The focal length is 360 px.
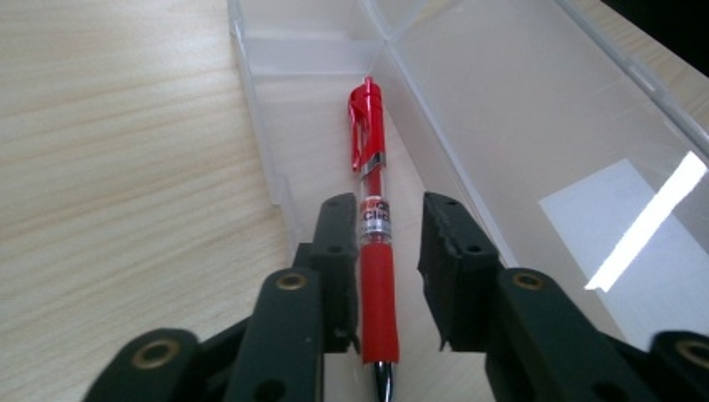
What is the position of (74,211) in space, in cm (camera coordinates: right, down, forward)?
(-9.2, 0.4, 11.9)

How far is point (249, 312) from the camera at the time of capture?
11.6 centimetres

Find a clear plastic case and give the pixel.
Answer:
(535, 126)

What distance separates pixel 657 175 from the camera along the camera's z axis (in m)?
0.117

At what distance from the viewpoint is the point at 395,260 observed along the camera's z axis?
0.453 feet

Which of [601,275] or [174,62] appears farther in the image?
[174,62]

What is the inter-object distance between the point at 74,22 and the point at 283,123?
0.108 metres

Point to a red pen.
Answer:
[373, 208]

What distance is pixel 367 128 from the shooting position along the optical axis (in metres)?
0.160

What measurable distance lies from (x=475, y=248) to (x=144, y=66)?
0.534 ft

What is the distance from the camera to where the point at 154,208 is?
0.415 ft

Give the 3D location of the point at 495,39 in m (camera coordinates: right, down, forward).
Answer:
(0.064, -0.072, 0.160)

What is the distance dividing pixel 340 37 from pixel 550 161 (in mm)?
137

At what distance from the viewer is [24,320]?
10.0 cm

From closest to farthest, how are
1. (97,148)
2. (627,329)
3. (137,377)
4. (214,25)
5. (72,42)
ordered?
1. (137,377)
2. (627,329)
3. (97,148)
4. (72,42)
5. (214,25)

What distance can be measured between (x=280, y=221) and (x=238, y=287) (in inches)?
1.13

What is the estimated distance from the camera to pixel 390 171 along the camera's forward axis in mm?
162

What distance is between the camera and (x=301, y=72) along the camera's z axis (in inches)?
7.24

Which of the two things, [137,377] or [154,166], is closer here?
[137,377]
